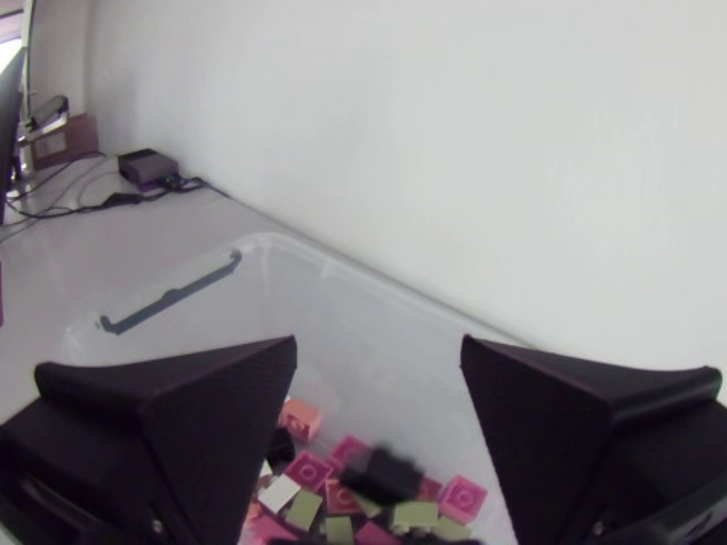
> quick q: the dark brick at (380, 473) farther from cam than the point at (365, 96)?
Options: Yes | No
No
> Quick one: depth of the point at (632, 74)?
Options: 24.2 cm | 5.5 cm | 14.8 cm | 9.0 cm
24.2 cm
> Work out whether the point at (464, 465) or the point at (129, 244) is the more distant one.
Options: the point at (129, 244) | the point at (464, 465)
the point at (129, 244)
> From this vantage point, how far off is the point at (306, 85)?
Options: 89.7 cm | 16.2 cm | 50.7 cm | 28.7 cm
50.7 cm
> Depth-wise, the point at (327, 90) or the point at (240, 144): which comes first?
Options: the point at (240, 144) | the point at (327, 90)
the point at (327, 90)
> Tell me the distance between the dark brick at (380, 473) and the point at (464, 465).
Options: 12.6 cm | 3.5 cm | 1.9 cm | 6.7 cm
6.7 cm
